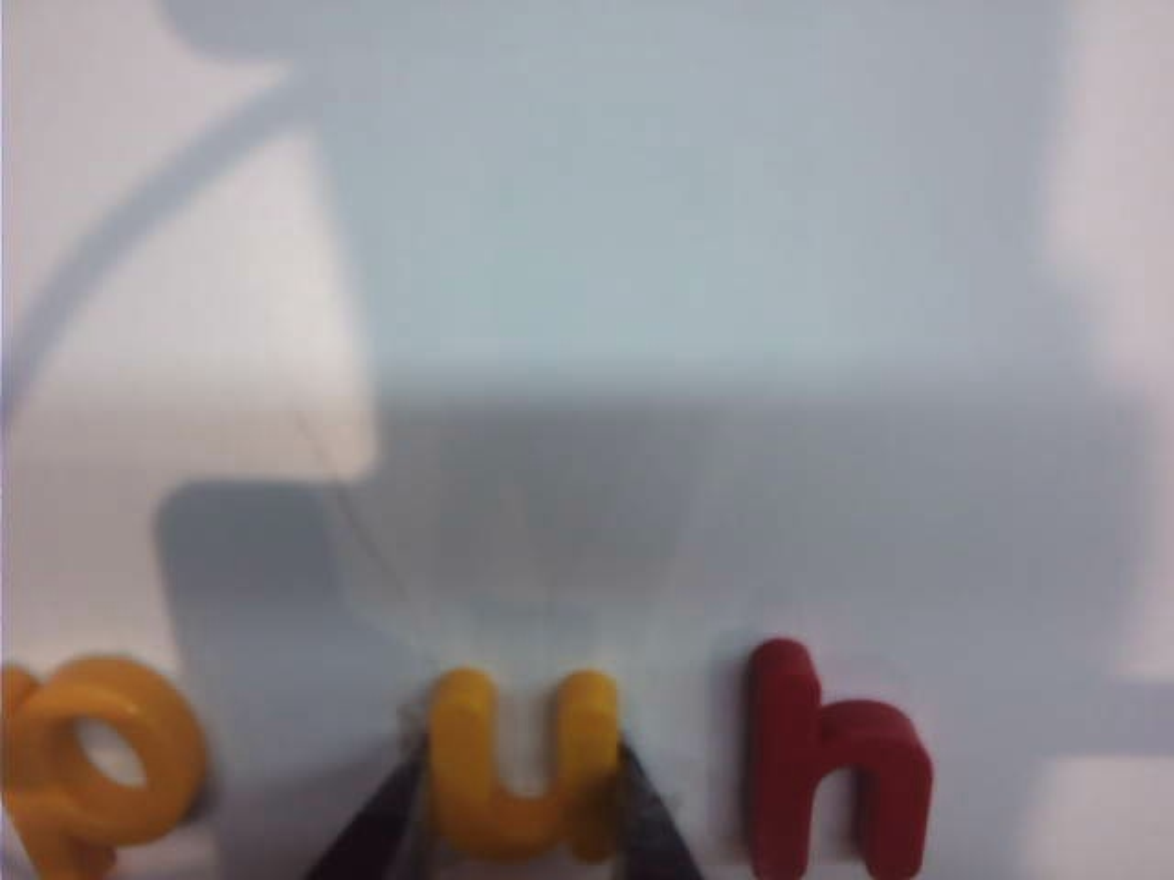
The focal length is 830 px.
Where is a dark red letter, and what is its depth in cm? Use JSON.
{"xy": [800, 741], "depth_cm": 9.4}
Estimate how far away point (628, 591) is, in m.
0.095
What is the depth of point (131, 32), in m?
0.074
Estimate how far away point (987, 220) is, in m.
0.080
